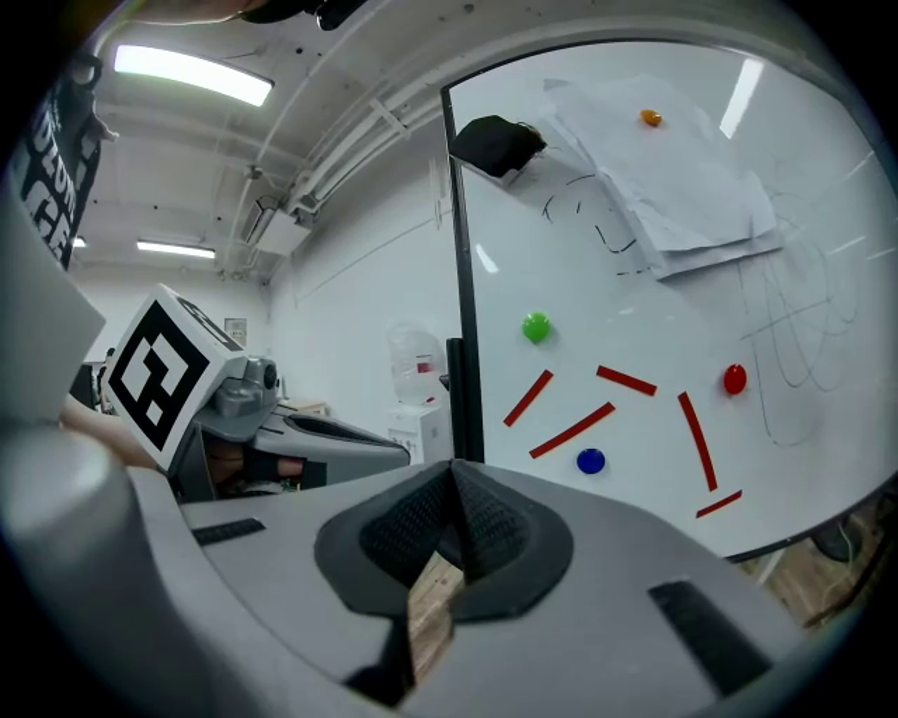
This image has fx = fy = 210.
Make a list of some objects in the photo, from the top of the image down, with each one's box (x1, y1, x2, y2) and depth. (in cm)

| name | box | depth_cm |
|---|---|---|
| white box | [255, 210, 311, 257] | 218.2 |
| green round magnet | [522, 311, 551, 344] | 21.1 |
| red strip | [596, 366, 657, 395] | 18.5 |
| red strip | [530, 402, 615, 459] | 18.5 |
| white box | [387, 404, 453, 464] | 115.4 |
| blue round magnet | [577, 449, 606, 474] | 18.5 |

